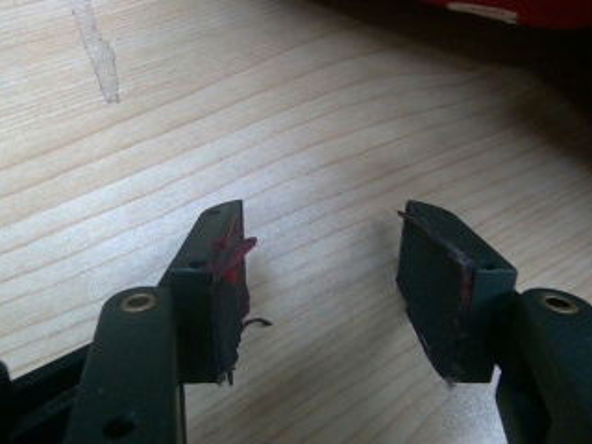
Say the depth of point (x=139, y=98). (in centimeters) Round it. ~14 centimeters
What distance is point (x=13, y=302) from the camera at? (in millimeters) ~108 millimeters
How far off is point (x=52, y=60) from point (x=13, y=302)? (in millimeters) ~90 millimeters
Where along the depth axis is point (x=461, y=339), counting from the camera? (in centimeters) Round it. ~7 centimeters
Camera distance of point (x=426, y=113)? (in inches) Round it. ~5 inches
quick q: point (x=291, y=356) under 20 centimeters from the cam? yep
